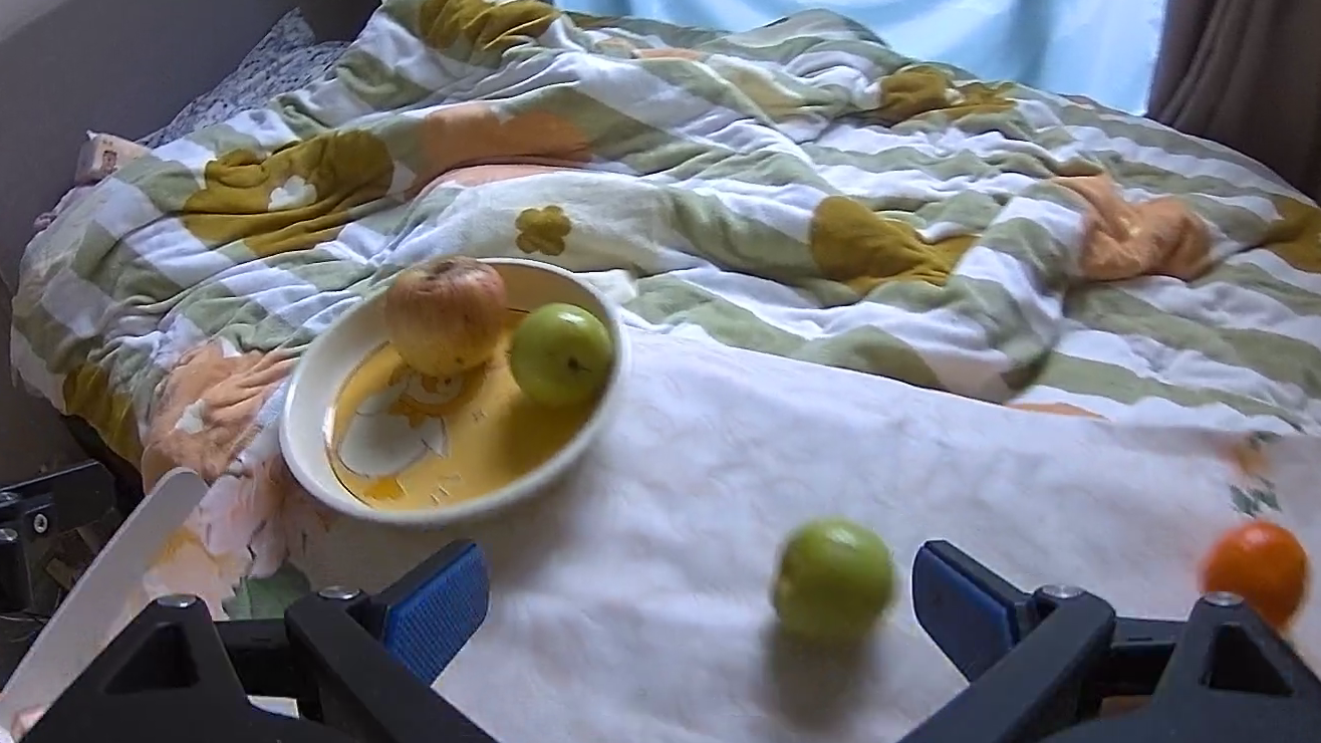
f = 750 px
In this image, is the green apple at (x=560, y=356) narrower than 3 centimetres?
no

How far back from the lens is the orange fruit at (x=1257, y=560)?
approx. 25.5 centimetres

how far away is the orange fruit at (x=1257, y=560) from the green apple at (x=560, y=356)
approx. 34.7 centimetres

